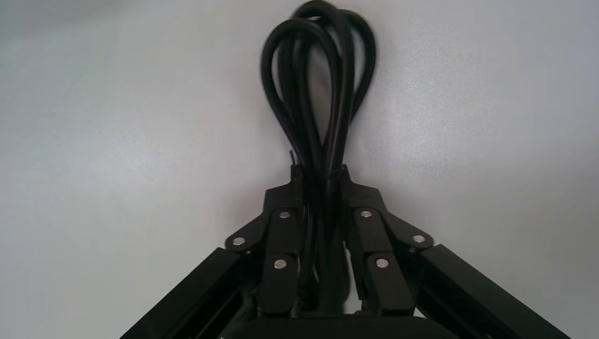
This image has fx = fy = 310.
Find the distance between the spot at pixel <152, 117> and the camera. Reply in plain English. The z-distance from the camera to the spot at pixel <152, 117> is 183 millimetres.
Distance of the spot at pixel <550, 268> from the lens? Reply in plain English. Seen from the camera, the spot at pixel <550, 268> lies at a depth of 187 millimetres.
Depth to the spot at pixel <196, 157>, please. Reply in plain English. The estimated depth of the spot at pixel <196, 157> from the camera is 186 millimetres.
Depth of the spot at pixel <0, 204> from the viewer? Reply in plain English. The spot at pixel <0, 204> has a depth from the camera of 195 millimetres.
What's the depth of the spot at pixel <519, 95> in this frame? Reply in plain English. The spot at pixel <519, 95> lies at roughly 169 millimetres from the camera.
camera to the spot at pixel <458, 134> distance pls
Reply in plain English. The z-distance from the camera to the spot at pixel <458, 134> is 175 millimetres.
